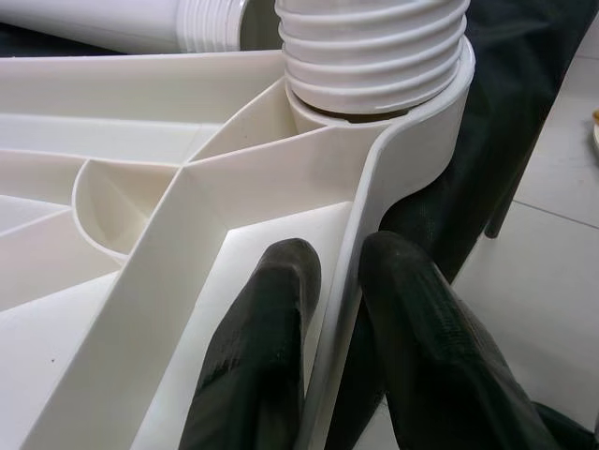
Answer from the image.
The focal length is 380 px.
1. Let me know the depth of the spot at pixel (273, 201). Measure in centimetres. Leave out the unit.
13.6
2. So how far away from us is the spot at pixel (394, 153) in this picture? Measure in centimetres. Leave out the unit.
11.0
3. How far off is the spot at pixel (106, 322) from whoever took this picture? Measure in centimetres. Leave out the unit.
9.7
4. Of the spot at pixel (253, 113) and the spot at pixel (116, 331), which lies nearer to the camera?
spot at pixel (116, 331)
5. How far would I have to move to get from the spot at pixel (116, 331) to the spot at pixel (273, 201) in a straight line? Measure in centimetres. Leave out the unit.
6.3
